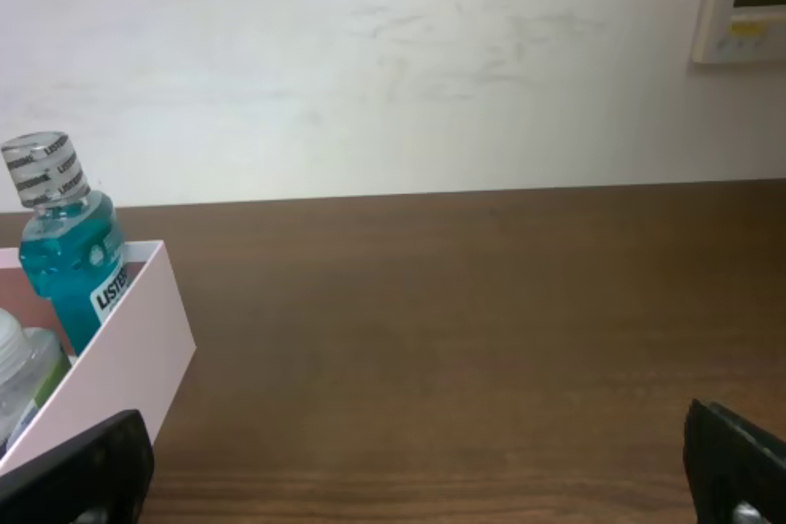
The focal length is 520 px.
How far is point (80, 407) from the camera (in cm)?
23.8
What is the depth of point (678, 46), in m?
0.542
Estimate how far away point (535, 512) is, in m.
0.264
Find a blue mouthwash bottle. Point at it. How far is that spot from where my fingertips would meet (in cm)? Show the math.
Where the fingertips would meet: pixel (396, 438), depth: about 9.5 cm
Blue mouthwash bottle: pixel (72, 240), depth: about 26.8 cm
Forward = object depth - fingertip depth = 26.8 - 9.5 = 17.3 cm
Right of the fingertips: about -17.0 cm
Down from the fingertips: about -3.9 cm
Straight-line distance = sqrt(forward^2 + right^2 + down^2) = sqrt(17.3^2 + (-17.0)^2 + (-3.9)^2) = 24.6 cm
